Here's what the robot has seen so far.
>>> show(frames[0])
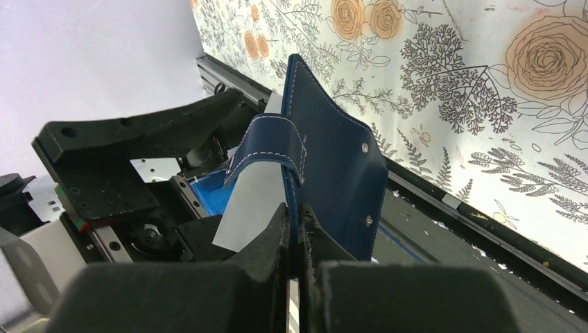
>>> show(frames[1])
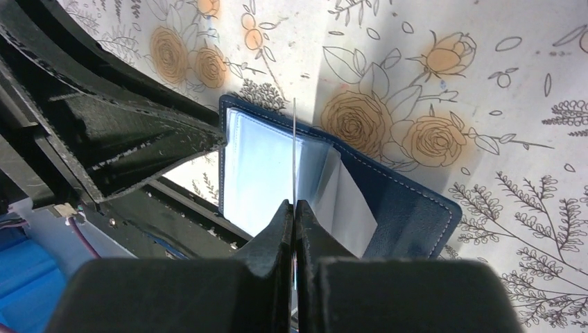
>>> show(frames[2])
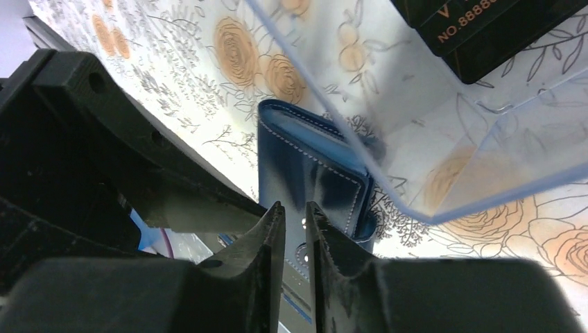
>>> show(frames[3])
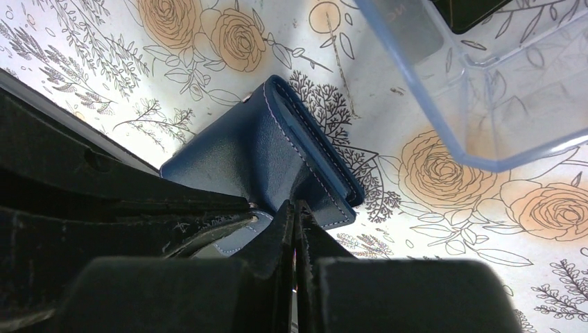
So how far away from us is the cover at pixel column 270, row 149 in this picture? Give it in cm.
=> roughly 13.5 cm
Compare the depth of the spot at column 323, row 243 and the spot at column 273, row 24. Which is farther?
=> the spot at column 273, row 24
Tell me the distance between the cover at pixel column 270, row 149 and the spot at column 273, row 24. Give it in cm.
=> roughly 5.2 cm
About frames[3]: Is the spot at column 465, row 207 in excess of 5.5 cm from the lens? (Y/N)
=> Y
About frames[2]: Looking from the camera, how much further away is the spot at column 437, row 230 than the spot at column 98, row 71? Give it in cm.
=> roughly 3.0 cm
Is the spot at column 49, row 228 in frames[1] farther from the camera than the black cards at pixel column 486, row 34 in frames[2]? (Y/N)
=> Y
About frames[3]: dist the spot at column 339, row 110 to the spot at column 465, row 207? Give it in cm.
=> roughly 6.8 cm
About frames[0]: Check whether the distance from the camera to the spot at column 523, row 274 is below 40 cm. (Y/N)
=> Y
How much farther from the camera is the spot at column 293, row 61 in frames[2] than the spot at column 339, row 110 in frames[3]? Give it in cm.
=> 2.1 cm
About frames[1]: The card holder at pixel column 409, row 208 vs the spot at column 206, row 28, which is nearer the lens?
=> the card holder at pixel column 409, row 208
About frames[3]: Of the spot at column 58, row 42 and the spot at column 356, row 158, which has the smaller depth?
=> the spot at column 356, row 158
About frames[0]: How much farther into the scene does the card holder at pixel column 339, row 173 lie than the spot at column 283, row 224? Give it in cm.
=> roughly 7.2 cm
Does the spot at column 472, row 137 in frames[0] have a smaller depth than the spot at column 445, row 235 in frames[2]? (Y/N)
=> N
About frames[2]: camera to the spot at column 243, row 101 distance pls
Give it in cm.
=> roughly 19.4 cm
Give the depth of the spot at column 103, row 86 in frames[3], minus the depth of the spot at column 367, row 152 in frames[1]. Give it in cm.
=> 2.9 cm
